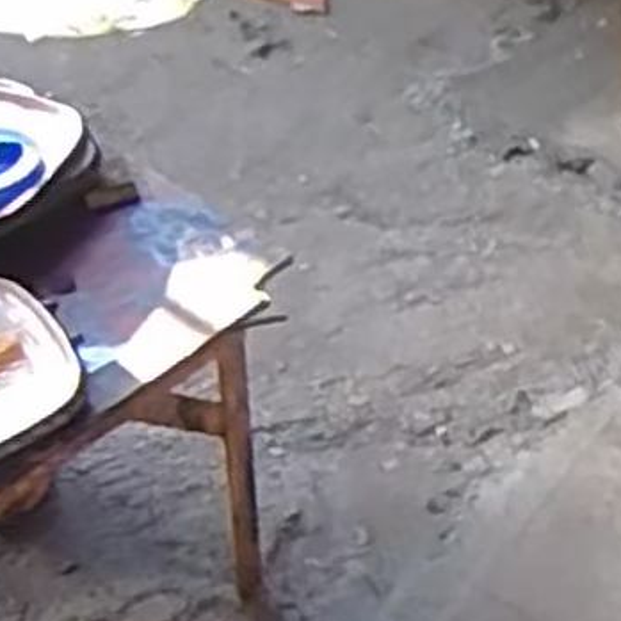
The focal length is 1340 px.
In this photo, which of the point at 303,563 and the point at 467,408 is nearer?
the point at 303,563

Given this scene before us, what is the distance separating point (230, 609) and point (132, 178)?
668 millimetres

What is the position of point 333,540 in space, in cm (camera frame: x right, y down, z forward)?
(3.7, 36.5, 211.9)

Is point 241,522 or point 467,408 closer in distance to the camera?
point 241,522

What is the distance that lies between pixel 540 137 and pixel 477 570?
1.141 metres

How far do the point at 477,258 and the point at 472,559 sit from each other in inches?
28.37

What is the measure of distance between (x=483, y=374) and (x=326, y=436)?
11.98 inches

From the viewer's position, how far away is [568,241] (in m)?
2.645

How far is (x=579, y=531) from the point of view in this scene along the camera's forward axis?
2.068 m

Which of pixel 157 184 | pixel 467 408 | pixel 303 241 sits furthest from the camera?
pixel 303 241

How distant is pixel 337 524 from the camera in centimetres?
214.6

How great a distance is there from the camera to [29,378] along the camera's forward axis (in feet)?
5.124

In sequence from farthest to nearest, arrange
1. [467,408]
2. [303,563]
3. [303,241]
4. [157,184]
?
[303,241], [467,408], [303,563], [157,184]

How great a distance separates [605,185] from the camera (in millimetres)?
2756

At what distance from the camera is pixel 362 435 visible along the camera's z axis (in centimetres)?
231.8

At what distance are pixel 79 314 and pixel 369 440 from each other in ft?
2.529

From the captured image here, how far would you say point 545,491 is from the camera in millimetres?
2136

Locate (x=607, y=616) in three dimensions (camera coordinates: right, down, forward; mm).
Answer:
(433, 446, 1939)

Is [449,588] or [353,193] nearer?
[449,588]

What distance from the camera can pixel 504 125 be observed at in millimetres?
2902

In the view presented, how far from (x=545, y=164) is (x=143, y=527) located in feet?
3.908

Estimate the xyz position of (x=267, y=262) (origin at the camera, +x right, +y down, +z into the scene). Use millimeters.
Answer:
(-55, -61, 1725)

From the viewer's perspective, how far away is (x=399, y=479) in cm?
222.3
